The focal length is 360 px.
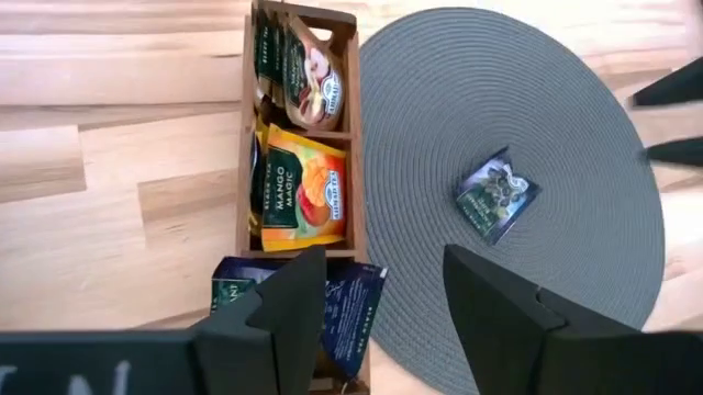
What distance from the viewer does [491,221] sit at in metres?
0.31

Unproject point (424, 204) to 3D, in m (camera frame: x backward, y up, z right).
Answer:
(-0.299, -0.003, 0.059)

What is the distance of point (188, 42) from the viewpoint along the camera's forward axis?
0.27m

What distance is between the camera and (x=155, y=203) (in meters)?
0.24

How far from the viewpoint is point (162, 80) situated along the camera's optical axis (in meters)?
0.26

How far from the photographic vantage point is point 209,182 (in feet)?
0.84

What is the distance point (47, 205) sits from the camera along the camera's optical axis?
0.22 metres

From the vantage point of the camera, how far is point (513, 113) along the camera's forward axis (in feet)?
1.14

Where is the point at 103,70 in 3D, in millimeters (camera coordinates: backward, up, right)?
(-249, 92, -177)

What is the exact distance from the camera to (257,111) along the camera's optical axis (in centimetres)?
19.5

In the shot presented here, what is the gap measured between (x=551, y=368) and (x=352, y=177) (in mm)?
184

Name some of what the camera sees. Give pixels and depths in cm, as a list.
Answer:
- yellow-orange sachet [302,189]: 20.7 cm

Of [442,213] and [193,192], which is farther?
[442,213]

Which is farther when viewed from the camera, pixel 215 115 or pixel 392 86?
pixel 392 86

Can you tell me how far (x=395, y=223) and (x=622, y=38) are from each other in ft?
1.27

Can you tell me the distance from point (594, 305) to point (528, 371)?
0.34 metres

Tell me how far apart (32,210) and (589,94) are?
19.81 inches

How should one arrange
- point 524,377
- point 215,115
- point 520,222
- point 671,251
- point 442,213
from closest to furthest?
point 524,377, point 215,115, point 442,213, point 520,222, point 671,251
